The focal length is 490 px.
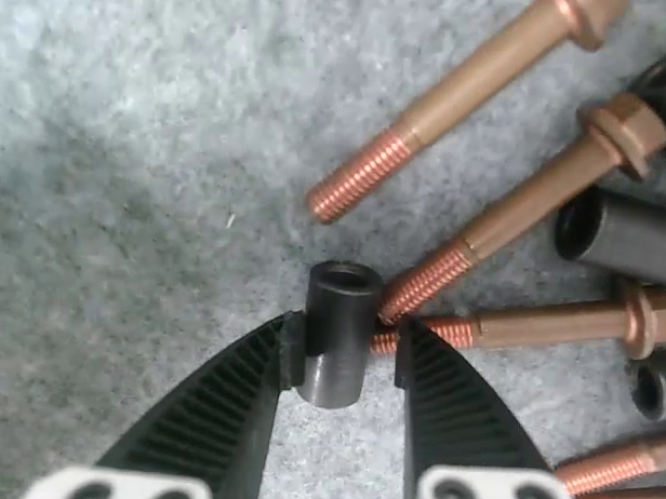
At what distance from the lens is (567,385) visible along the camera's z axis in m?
0.141

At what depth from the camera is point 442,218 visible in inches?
4.79

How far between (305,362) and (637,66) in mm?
102

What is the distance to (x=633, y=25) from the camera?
0.341 feet

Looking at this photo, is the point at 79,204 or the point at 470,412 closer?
the point at 470,412

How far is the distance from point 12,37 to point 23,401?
0.101m

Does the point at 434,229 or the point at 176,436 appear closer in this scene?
the point at 176,436

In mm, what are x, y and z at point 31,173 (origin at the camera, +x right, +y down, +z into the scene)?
(-72, -18, 118)

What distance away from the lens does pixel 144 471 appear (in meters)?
0.077

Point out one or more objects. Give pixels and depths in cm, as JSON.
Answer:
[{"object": "short black sleeve", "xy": [338, 332], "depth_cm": 11.5}]

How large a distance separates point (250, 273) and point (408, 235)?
4.2 centimetres

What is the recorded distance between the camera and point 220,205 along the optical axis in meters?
0.121

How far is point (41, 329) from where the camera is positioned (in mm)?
136

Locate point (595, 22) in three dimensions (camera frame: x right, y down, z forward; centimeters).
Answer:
(4.8, -4.2, 8.9)

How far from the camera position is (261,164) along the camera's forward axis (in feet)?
0.383

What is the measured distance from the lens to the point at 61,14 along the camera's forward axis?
105mm

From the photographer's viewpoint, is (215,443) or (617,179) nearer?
(215,443)

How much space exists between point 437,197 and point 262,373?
0.192 ft
